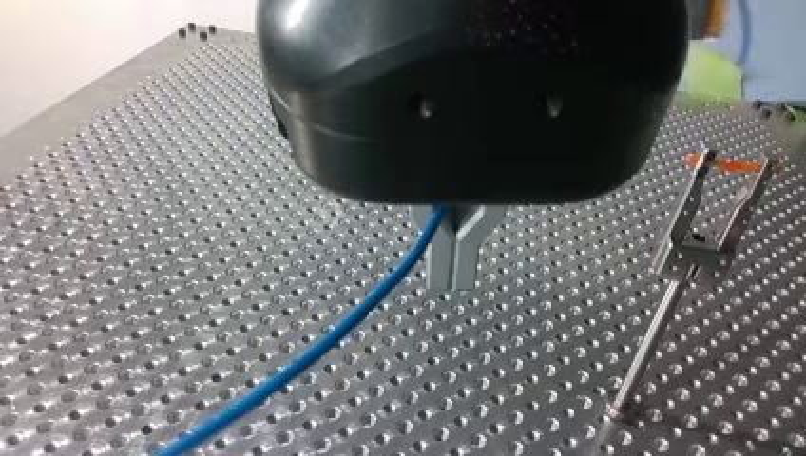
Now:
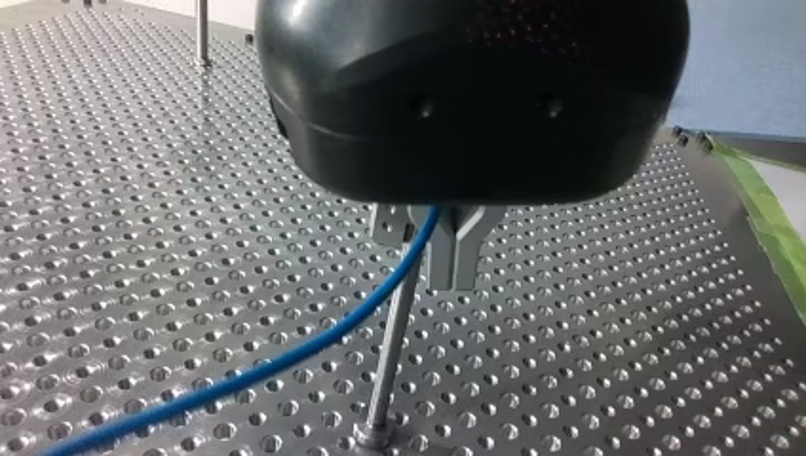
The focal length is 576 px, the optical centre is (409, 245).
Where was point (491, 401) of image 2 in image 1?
[693, 377]
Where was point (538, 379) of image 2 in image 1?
[721, 355]
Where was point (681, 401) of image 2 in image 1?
out of view
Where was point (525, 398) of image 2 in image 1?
[717, 371]
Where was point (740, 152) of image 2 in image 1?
out of view
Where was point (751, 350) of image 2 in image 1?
out of view
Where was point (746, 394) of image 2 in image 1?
out of view
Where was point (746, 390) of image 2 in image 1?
out of view
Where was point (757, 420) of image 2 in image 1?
out of view
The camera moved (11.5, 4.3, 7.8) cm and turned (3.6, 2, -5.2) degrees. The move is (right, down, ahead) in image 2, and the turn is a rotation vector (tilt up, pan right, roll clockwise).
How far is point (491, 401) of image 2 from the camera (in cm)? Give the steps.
In image 1: (693, 377)
Lens distortion: small
With the camera's turn undone = (693, 377) rotated by (-3.6, -2, 5.2) degrees = (659, 438)
Shift in x = 659 - 491 = 168 px
Pixels from centre = 659 - 409 = 250 px
Depth = (focal length * move right - pixels from centre * move ahead) / shift = (576 * 11.5 - 250 * 7.8) / 168 = (6624 - 1950) / 168 = 4674 / 168 = 27.8 cm
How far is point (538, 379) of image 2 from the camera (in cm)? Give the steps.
In image 1: (721, 355)
Lens distortion: small
With the camera's turn undone = (721, 355) rotated by (-3.6, -2, 5.2) degrees = (687, 418)
Shift in x = 687 - 538 = 149 px
Pixels from centre = 687 - 409 = 278 px
Depth = (focal length * move right - pixels from centre * move ahead) / shift = (576 * 11.5 - 278 * 7.8) / 149 = (6624 - 2168.4) / 149 = 4455.6 / 149 = 29.9 cm
